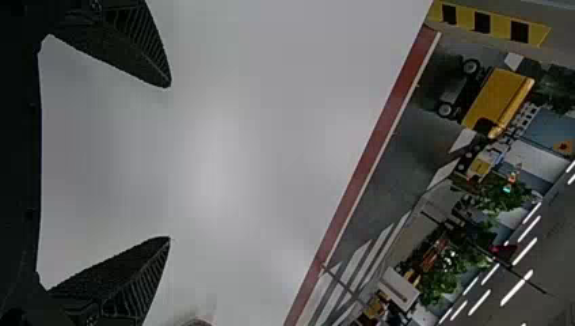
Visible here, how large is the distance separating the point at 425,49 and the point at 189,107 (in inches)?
109.60

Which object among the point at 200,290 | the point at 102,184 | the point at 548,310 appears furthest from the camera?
the point at 548,310

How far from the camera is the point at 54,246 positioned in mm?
213

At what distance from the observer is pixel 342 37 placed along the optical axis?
32.1 centimetres

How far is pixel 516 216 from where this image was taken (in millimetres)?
7788

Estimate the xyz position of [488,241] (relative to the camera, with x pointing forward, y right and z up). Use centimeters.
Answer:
(734.8, 508.4, -200.1)

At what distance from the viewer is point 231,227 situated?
36.1 cm

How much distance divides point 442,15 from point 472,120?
202.9cm

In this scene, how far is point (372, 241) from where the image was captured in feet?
15.077

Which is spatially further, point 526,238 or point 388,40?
point 526,238

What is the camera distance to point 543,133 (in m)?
9.432

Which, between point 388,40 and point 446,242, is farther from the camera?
point 446,242

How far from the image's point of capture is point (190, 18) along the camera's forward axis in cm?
19.7

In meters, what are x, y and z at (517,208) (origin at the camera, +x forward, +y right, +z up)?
(7.788, 6.155, -1.250)

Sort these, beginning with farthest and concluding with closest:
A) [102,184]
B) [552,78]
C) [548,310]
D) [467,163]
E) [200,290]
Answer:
1. [552,78]
2. [467,163]
3. [548,310]
4. [200,290]
5. [102,184]

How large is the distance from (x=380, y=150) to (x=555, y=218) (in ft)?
24.682

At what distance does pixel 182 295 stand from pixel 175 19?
1.037 feet

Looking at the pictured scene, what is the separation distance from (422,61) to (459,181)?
5863 mm

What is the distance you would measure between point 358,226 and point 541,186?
24.084 ft

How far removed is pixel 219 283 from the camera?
41.2 centimetres

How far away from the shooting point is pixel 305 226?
52.8 cm

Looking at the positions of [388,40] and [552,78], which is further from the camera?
[552,78]

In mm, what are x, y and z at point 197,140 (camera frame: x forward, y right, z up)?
(255, -78, 18)
